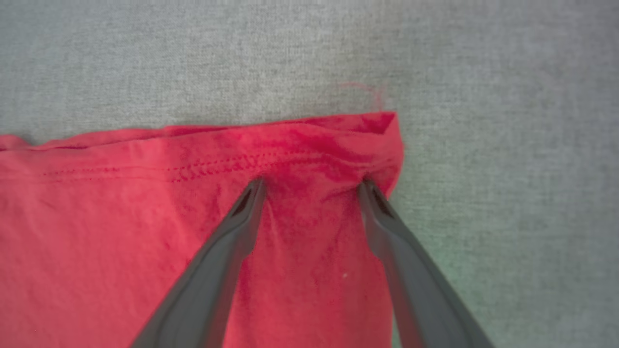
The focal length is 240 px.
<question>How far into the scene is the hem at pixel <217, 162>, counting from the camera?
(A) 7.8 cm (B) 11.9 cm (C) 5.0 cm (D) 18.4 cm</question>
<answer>B</answer>
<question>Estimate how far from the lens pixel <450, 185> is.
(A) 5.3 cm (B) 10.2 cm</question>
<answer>B</answer>
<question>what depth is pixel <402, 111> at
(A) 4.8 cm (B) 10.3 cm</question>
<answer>B</answer>
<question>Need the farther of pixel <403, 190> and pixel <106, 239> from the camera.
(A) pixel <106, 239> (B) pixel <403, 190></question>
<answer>A</answer>
